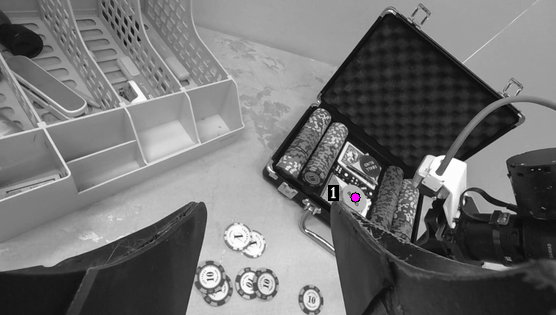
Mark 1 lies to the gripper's right.
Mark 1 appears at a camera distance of 48.6 centimetres.
